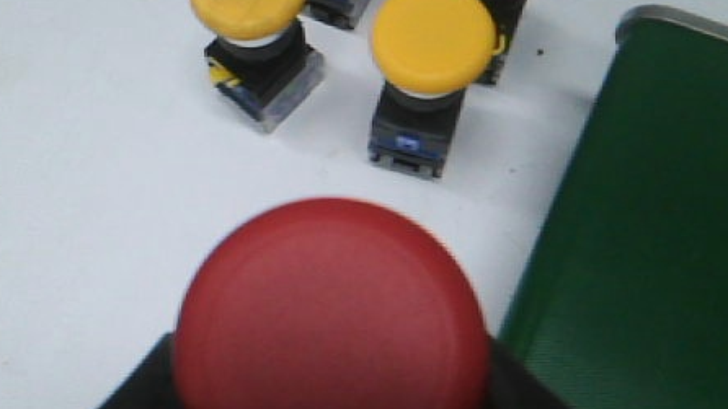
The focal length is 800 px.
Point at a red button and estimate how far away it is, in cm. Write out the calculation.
Pixel: (332, 343)
Opposite edges: (175, 360), (487, 360)
Apparent size = 487 - 175 = 312 px
Actual size ≈ 3.9 cm
Depth = focal length × actual size / apparent size = 800 × 3.9 / 312 = 10.0 cm
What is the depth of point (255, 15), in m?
0.249
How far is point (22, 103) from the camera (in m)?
0.329
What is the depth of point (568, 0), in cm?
32.8
